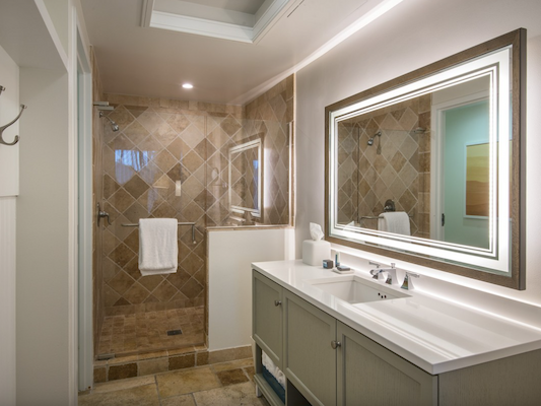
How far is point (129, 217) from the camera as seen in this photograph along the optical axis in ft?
9.35

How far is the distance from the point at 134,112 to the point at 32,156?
1413 mm

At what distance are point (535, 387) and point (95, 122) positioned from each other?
2734mm

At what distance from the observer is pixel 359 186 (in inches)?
90.0

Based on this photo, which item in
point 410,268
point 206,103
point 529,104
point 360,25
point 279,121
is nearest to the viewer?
point 529,104

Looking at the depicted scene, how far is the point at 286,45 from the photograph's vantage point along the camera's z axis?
2.53m

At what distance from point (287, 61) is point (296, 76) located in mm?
191

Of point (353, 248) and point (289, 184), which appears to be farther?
point (289, 184)

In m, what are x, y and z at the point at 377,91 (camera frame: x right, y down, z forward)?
(0.58, -0.60, 2.06)

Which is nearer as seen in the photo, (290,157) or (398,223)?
(398,223)

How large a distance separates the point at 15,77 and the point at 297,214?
2.11 m

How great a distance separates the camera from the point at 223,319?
2860mm

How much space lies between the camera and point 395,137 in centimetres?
198

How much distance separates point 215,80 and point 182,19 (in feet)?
3.40

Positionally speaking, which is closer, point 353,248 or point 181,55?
point 353,248

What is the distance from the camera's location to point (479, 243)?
1.50 m

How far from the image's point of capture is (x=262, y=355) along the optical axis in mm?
2433

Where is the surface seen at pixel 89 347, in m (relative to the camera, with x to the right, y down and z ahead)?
(-1.19, 0.95, 2.45)

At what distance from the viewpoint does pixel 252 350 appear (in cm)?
289

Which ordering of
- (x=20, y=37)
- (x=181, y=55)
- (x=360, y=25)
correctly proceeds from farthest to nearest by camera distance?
1. (x=181, y=55)
2. (x=360, y=25)
3. (x=20, y=37)

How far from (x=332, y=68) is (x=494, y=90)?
1.25 metres

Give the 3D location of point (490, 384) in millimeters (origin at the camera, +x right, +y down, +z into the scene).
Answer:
(664, 546, 1162)

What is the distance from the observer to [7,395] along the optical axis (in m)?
1.32
